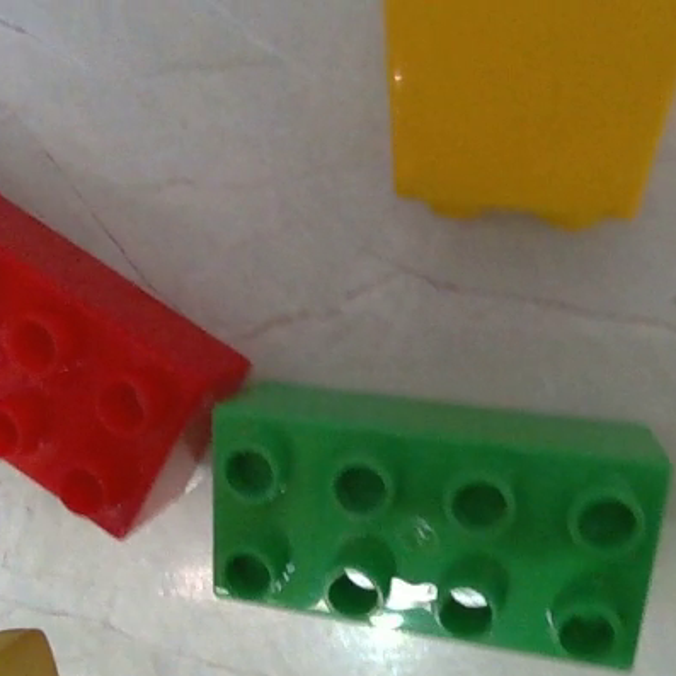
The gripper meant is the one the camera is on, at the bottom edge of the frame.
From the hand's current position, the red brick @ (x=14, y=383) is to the left.
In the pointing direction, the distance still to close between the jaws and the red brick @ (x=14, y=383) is 2.8 cm.
